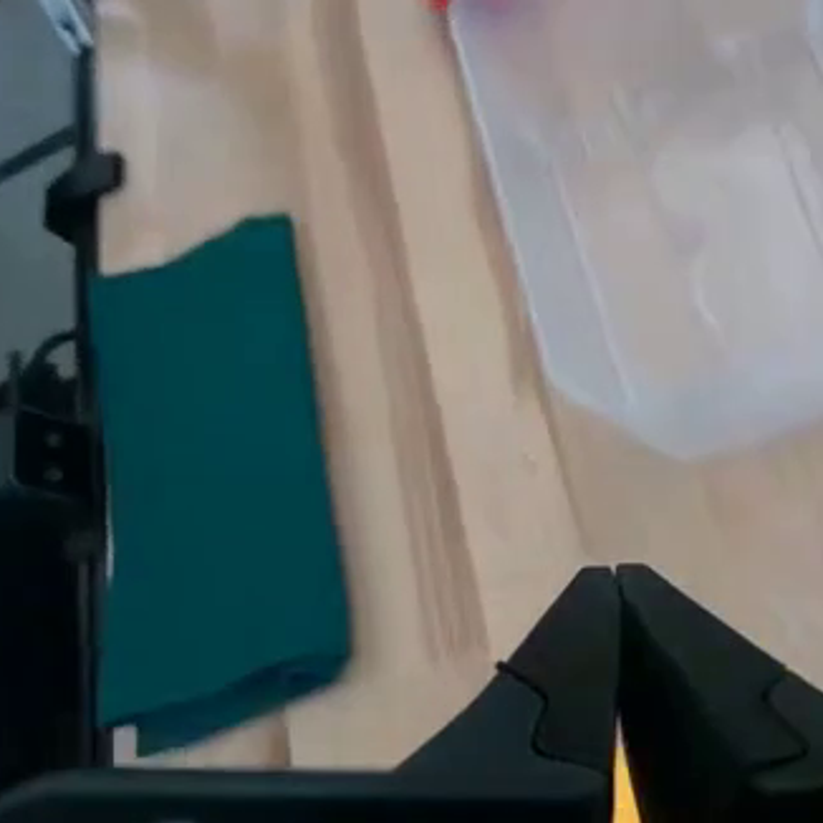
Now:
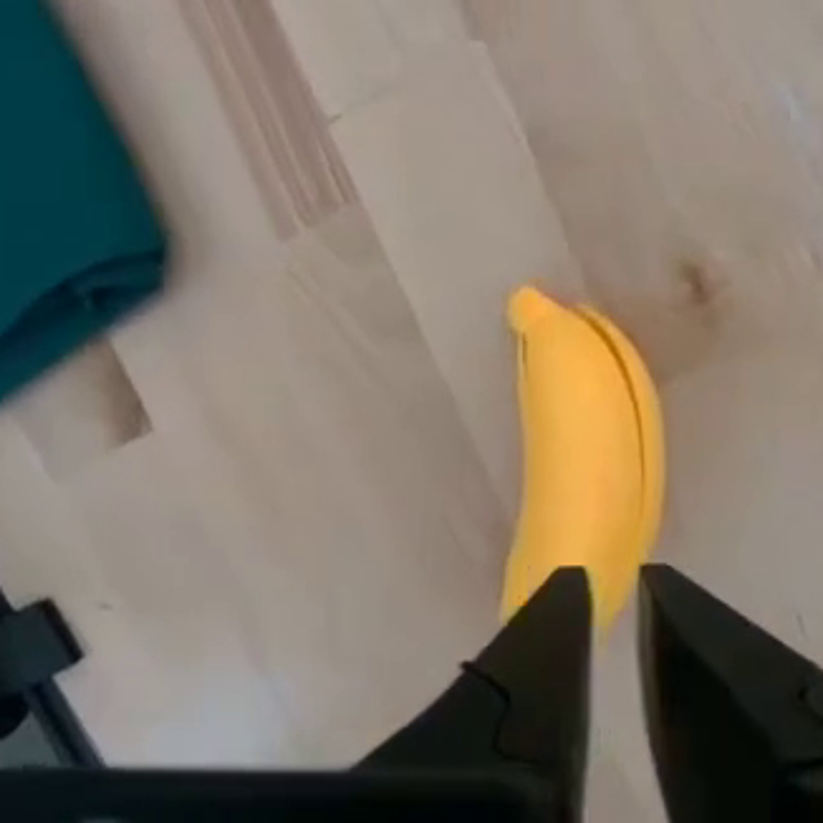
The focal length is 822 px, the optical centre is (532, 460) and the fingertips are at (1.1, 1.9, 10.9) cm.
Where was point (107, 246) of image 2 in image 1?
[312, 646]
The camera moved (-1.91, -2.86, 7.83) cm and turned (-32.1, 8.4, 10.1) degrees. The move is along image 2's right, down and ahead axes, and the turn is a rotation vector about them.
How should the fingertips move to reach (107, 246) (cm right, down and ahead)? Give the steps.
Same point in image 1: (312, 646)
Lens distortion: small
Without the rotation = (312, 646) rotated by (32.1, -8.4, -10.1) degrees = (165, 222)
Parallax in x = 165 − 107 = 58 px
Pixels from centre = 165 − 532 = -367 px
Depth = (focal length × move right − pixels from centre × move ahead) / parallax = (822 × (-1.91) − (-367) × 7.83) / 58 = (-1570.02 − (-2873.61)) / 58 = 1303.59 / 58 = 22.5 cm
Right of the camera = (x − centre x) × depth / focal length = (107 − 532) × 22.5 / 822 = -11.6 cm
Down from the camera = (y − centre y) × depth / focal length = (246 − 460) × 22.5 / 822 = -5.9 cm
From the fingertips = (right, down, depth) − fingertips = (-11.6, -5.9, 22.5) − (1.1, 1.9, 10.9) = (-12.7, -7.8, 11.6) cm
Between the fingers? no
